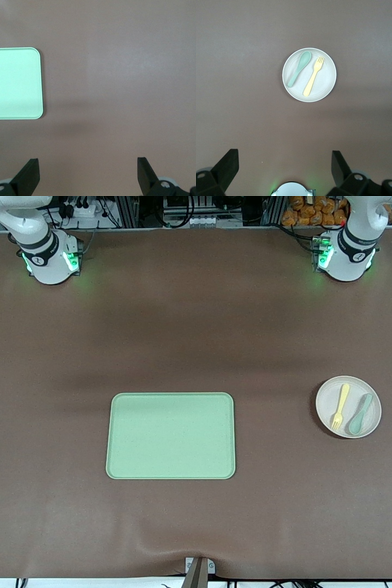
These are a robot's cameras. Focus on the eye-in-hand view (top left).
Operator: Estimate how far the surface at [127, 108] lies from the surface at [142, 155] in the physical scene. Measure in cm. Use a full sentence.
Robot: Going straight from the surface at [142, 155] to the surface at [127, 108] covers 19.7 cm.
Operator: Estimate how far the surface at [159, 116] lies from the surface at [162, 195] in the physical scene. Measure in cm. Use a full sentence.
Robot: Going straight from the surface at [162, 195] to the surface at [159, 116] covers 56.7 cm.
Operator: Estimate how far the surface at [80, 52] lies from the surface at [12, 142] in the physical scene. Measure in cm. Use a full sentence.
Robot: Going straight from the surface at [12, 142] to the surface at [80, 52] covers 44.5 cm.
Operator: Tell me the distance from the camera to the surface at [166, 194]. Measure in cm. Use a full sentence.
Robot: The surface at [166, 194] is at a depth of 9.3 cm.
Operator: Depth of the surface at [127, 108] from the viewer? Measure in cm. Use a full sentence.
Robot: The distance between the lens and the surface at [127, 108] is 62.8 cm.
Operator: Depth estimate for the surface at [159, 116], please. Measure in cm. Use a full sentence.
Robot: The surface at [159, 116] sits 62.7 cm from the camera.
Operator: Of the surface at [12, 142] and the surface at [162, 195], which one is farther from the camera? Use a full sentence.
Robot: Between the surface at [162, 195] and the surface at [12, 142], the object deeper in the scene is the surface at [12, 142].
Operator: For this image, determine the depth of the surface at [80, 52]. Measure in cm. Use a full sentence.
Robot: The surface at [80, 52] appears at a camera distance of 61.0 cm.
